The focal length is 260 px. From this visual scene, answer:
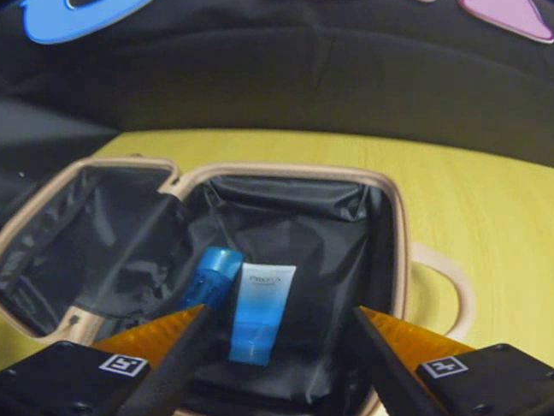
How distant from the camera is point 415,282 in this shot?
0.23 metres

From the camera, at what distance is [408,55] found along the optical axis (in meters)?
0.23

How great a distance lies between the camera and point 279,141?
50.1 centimetres

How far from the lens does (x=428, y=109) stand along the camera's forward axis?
32.4 cm

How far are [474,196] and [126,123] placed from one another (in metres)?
0.70

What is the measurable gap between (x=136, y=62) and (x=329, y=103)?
36.1 centimetres

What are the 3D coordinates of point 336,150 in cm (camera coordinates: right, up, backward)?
(10.7, 12.1, -45.4)

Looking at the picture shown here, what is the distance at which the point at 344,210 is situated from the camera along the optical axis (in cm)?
27.0

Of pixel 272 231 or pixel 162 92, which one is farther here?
pixel 162 92

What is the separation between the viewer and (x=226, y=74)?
35.1 cm

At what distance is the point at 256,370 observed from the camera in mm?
174

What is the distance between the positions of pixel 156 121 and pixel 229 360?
0.55 m

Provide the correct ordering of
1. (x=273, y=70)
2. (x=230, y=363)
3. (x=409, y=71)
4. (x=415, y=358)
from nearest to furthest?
(x=415, y=358)
(x=230, y=363)
(x=409, y=71)
(x=273, y=70)

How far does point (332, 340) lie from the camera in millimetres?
187

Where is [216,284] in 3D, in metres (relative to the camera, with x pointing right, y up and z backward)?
(-0.056, -0.080, -0.228)

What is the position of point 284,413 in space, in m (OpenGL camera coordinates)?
(0.006, -0.176, -0.133)

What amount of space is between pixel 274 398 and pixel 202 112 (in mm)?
526

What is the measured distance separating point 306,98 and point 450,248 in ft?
1.08

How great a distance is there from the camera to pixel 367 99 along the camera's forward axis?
352 mm

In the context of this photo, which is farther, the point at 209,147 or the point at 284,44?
the point at 209,147

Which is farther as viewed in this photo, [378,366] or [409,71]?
[409,71]

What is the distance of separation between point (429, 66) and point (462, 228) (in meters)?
0.25

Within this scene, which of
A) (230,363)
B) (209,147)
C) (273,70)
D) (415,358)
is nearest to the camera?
(415,358)
